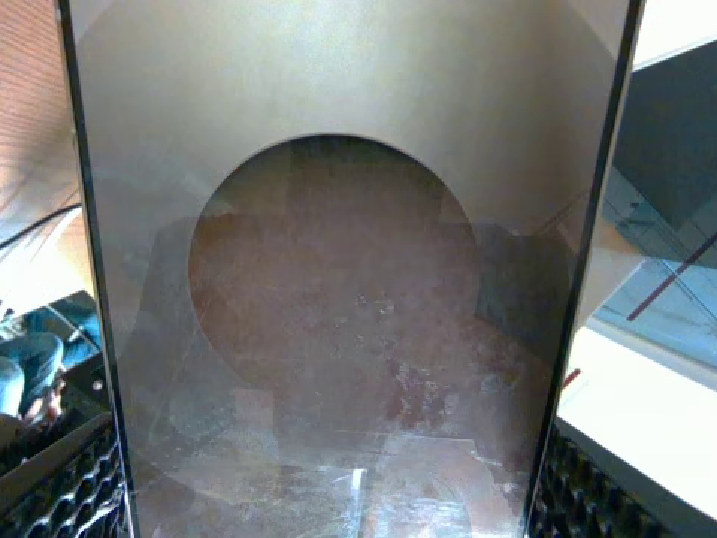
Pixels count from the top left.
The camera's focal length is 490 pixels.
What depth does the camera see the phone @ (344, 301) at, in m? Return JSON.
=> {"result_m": 0.082}
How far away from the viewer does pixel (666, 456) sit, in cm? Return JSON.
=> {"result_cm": 210.7}
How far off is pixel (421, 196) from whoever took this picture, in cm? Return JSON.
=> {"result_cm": 7.7}
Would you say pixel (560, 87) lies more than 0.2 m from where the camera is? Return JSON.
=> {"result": false}
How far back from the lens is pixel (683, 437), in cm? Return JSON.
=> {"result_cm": 201.3}
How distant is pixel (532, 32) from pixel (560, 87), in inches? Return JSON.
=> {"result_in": 0.3}
